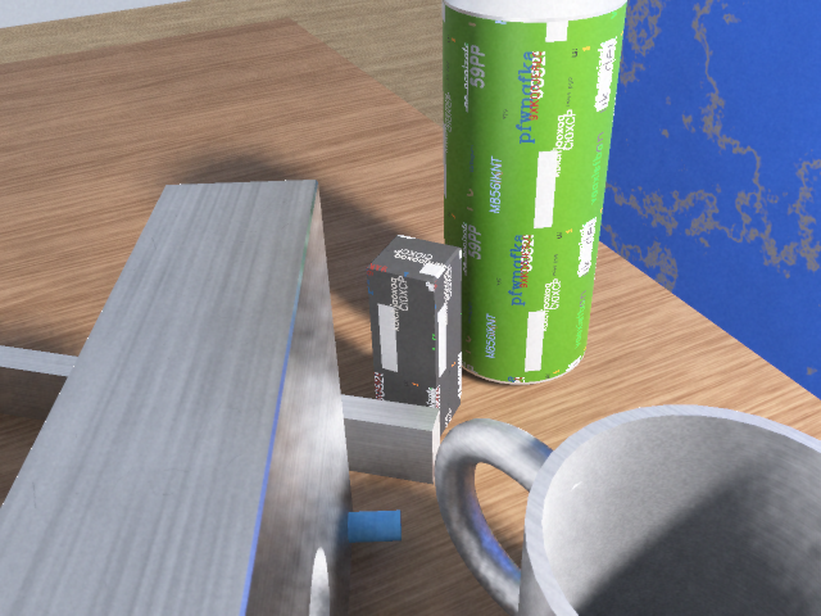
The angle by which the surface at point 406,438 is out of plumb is 0°.
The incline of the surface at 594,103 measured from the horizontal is 90°.
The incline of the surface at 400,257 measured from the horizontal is 0°.
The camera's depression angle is 35°.
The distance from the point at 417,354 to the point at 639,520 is 3.6 inches.
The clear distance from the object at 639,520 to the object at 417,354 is 2.0 inches.
